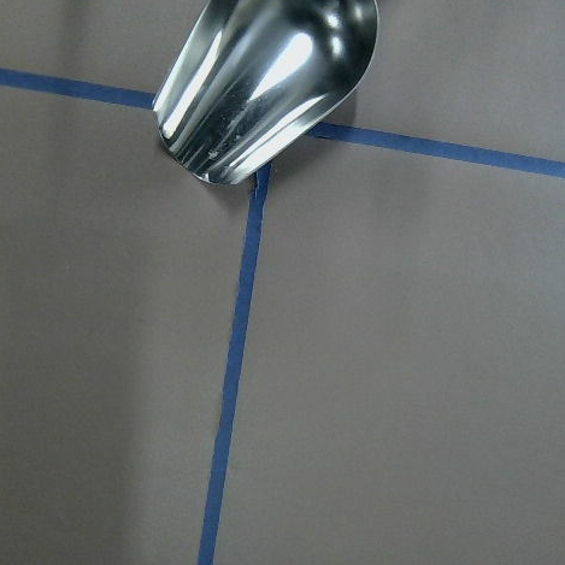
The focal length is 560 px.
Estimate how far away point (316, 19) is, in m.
0.333
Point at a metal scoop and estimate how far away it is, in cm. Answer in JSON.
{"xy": [264, 72], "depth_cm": 33.5}
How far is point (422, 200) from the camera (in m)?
0.368
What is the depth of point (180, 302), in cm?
35.8
